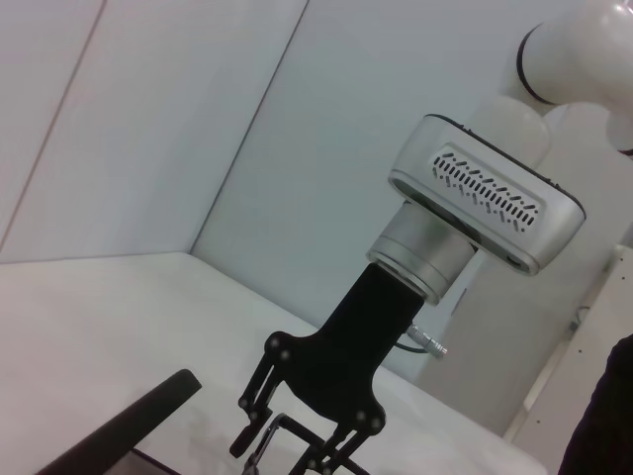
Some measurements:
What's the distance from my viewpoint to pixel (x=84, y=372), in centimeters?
Looks like 46.8 centimeters.

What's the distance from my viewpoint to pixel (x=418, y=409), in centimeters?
Looks like 75.7 centimeters.

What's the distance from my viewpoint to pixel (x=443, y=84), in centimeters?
Looks like 83.2 centimeters.

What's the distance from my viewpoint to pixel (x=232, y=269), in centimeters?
Looks like 91.3 centimeters.

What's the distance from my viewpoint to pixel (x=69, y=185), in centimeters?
Looks like 60.1 centimeters.

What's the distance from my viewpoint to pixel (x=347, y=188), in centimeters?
Looks like 86.9 centimeters.

